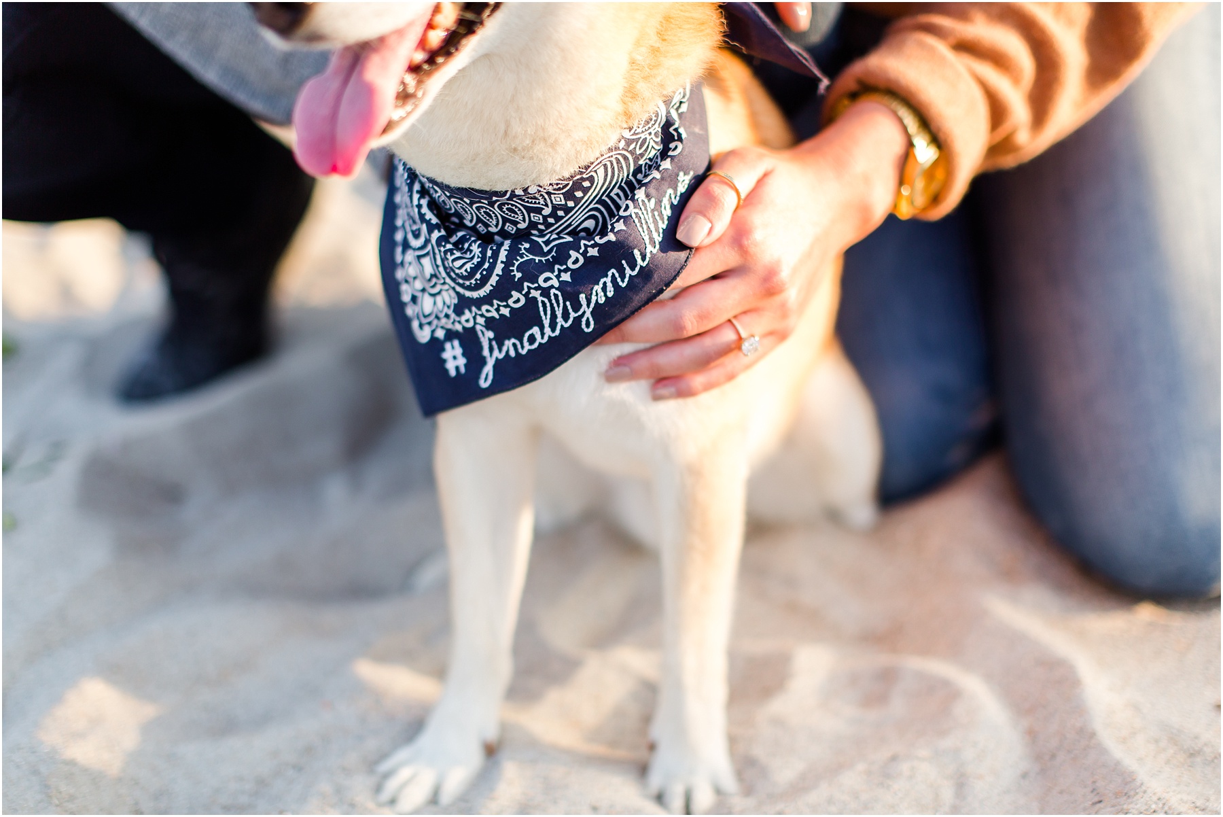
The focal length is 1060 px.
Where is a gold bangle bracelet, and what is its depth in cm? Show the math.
Position in the image: (918, 157)
Edge pixels: (874, 88), (933, 202)
Size in the image = √((933 - 874)² + (202 - 88)²) = 128 px
Actual size ≈ 6.6 cm
Depth = focal length × actual size / size in the image = 1060 × 6.6 / 128 = 54.7 cm
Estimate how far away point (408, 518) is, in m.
0.748
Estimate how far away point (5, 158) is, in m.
0.643
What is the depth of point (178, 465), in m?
0.751
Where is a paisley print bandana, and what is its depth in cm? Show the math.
Position in the image: (537, 259)
Edge pixels: (400, 340), (709, 154)
Size in the image = √((709 - 400)² + (340 - 154)²) = 361 px
Actual size ≈ 16.1 cm
Depth = focal length × actual size / size in the image = 1060 × 16.1 / 361 = 47.3 cm
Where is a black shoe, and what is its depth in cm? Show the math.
Position in the image: (189, 361)
Edge pixels: (119, 385), (266, 334)
Size in the image = √((266 - 119)² + (385 - 334)²) = 156 px
Actual size ≈ 11.8 cm
Depth = focal length × actual size / size in the image = 1060 × 11.8 / 156 = 80.2 cm
